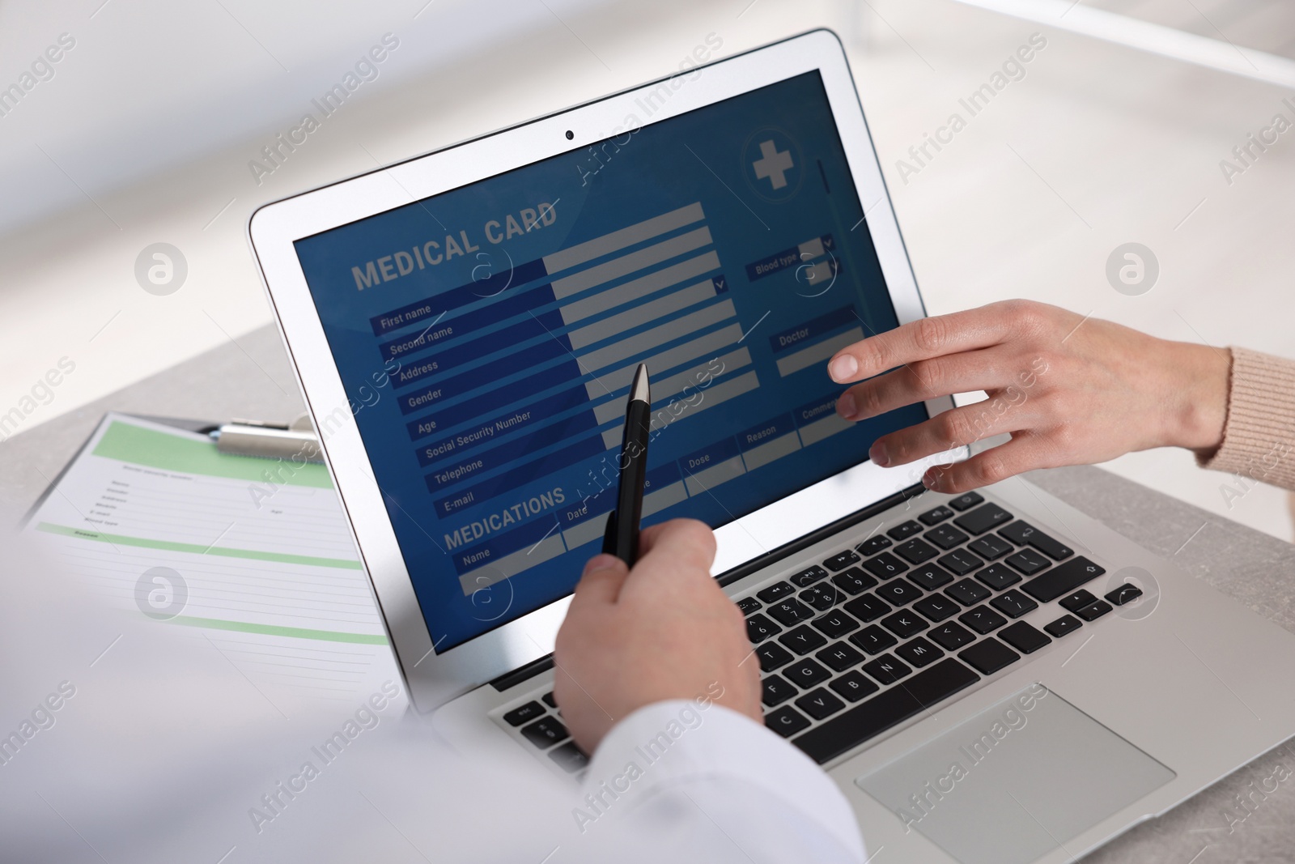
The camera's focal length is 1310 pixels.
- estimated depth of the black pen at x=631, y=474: 486 mm.
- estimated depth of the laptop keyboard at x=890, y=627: 554 mm.
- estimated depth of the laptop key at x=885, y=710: 518 mm.
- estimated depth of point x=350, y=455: 530 mm.
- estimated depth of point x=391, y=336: 541 mm.
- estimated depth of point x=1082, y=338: 635 mm.
